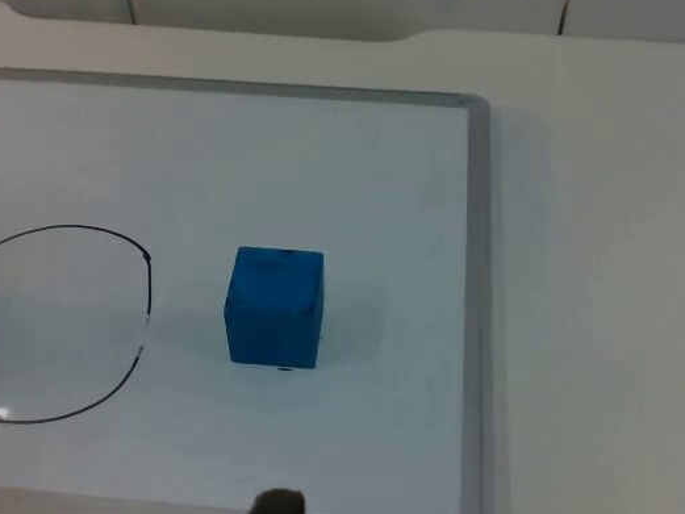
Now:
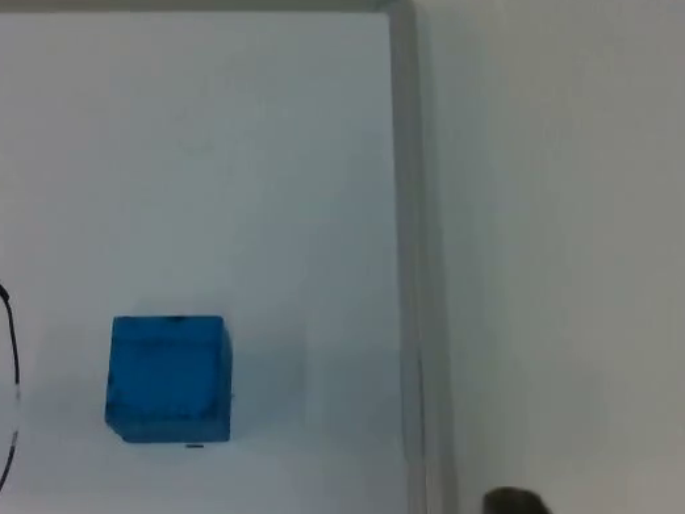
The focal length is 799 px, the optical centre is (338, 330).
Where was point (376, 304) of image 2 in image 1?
[445, 288]
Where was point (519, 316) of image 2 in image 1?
[567, 310]
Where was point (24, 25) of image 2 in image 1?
[188, 97]
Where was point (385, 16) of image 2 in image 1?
[465, 110]
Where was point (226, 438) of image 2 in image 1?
[313, 366]
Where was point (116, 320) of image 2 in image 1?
[239, 250]
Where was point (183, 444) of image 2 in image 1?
[277, 367]
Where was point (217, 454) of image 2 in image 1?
[306, 376]
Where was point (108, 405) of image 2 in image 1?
[227, 302]
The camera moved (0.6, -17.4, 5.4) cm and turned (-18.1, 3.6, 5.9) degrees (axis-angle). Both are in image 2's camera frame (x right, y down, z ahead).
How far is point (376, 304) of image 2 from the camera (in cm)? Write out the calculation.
Same point in image 1: (445, 288)
Lens distortion: small
With the camera's turn undone = (445, 288) rotated by (18.1, -3.6, -5.9) degrees = (381, 14)
Shift in y = 14 - 304 = -290 px
Pixels from centre = 14 - 330 = -316 px
Depth = (focal length * move down - pixels from centre * move ahead) / shift = (799 * (-17.4) - (-316) * 5.4) / (-290) = (-13902.6 - (-1706.4)) / (-290) = -12196.2 / (-290) = 42.1 cm
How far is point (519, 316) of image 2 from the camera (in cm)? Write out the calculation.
Same point in image 1: (567, 310)
Lens distortion: small
With the camera's turn undone = (567, 310) rotated by (18.1, -3.6, -5.9) degrees = (509, 27)
Shift in y = 27 - 316 = -289 px
Pixels from centre = 27 - 330 = -303 px
Depth = (focal length * move down - pixels from centre * move ahead) / shift = (799 * (-17.4) - (-303) * 5.4) / (-289) = (-13902.6 - (-1636.2)) / (-289) = -12266.4 / (-289) = 42.4 cm
